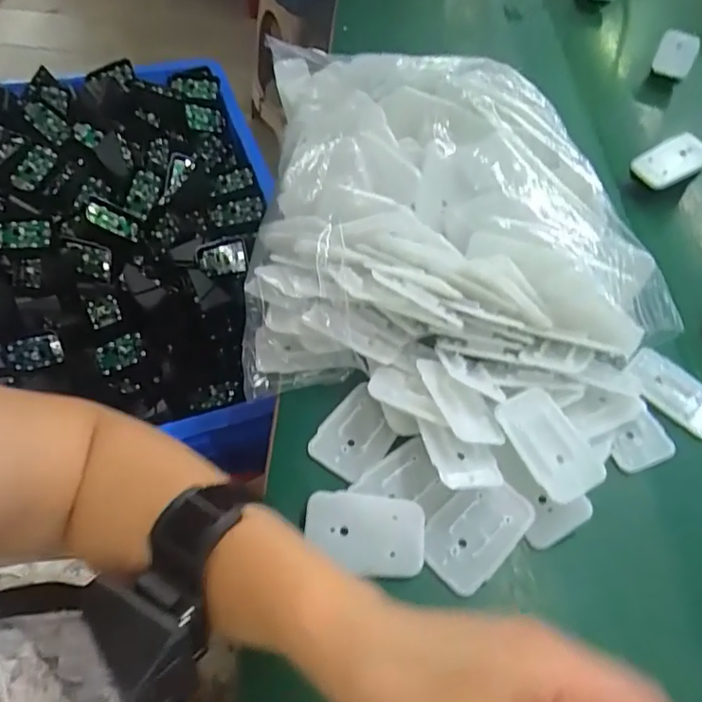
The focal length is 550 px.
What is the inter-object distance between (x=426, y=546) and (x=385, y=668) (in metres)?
0.135

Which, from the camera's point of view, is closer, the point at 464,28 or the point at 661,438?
the point at 661,438

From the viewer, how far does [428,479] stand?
34.2 centimetres

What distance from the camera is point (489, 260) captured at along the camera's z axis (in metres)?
0.370

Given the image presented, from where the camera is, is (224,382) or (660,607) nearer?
(660,607)

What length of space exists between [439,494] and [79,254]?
19.22 inches

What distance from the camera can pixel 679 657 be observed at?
12.59 inches

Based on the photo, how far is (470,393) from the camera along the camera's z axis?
1.122 feet

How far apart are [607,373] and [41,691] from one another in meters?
0.384

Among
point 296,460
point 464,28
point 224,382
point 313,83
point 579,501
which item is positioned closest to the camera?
point 579,501

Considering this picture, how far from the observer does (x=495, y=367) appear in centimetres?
38.7

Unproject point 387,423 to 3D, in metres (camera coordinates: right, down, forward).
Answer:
(0.024, 0.048, 0.365)

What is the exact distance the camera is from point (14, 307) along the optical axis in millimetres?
581

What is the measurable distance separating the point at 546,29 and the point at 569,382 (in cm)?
69.8

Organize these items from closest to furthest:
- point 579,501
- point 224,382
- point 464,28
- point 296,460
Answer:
point 579,501, point 296,460, point 224,382, point 464,28

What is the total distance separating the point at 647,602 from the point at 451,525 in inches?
5.05

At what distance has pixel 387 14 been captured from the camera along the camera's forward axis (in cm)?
79.9

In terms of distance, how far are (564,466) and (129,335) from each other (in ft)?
1.503

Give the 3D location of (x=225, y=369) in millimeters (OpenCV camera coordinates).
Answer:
(-140, 21, 612)

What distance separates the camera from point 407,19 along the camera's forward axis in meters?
0.812

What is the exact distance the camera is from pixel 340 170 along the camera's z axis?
1.285 ft

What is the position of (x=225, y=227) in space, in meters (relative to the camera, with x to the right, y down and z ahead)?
(-0.148, -0.144, 0.646)
